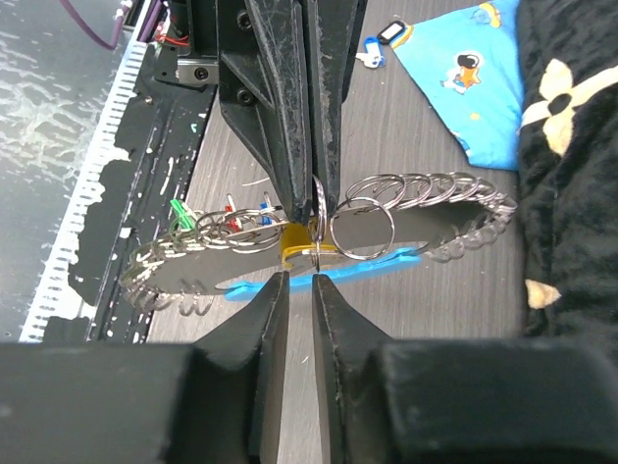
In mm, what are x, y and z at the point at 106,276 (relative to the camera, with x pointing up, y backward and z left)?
(-50, -432, 230)

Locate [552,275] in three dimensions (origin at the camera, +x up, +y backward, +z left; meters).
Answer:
(-0.046, -0.405, -0.258)

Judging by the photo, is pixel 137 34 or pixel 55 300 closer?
pixel 55 300

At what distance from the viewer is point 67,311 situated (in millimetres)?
417

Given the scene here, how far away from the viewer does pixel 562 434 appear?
3.0 cm

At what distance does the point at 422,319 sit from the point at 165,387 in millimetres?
454

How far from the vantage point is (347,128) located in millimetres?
513

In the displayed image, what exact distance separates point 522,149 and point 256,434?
1.656 feet

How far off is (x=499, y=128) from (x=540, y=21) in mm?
157

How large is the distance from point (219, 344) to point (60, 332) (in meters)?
0.425

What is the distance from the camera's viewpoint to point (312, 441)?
0.406 m

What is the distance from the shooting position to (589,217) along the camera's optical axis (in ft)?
1.275

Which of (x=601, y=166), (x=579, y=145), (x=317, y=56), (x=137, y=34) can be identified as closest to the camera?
(x=317, y=56)

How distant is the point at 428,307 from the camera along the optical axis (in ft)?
1.500

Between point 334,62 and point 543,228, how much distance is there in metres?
0.397

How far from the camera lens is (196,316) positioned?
0.431 meters

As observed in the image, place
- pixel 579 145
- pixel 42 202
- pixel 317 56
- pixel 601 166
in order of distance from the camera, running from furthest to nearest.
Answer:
pixel 42 202
pixel 579 145
pixel 601 166
pixel 317 56

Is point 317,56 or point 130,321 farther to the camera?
point 130,321

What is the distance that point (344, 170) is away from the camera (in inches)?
19.52

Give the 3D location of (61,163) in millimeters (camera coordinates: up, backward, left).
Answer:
(83, -461, 300)

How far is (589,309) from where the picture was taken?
36.2cm

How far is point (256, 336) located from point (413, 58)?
1.841 feet
